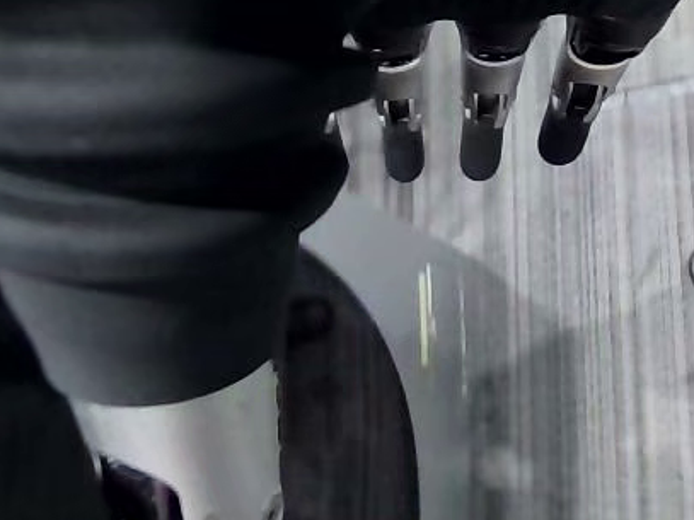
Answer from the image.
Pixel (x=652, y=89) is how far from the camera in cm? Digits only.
55.6
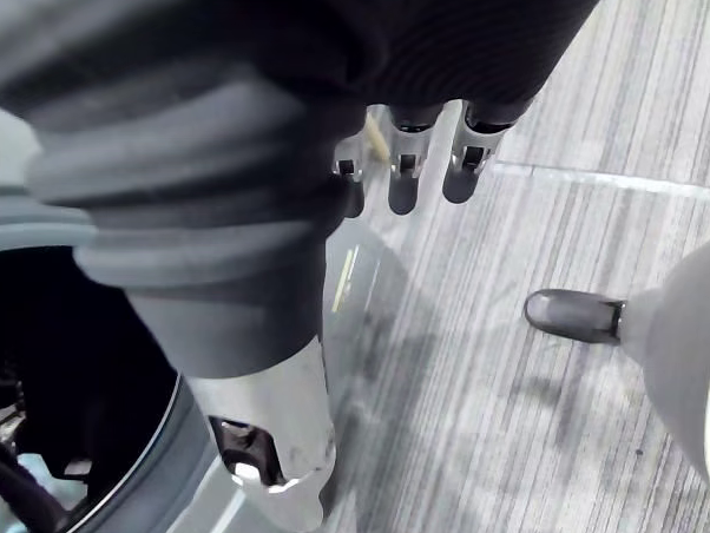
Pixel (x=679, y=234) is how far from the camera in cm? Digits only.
49.2
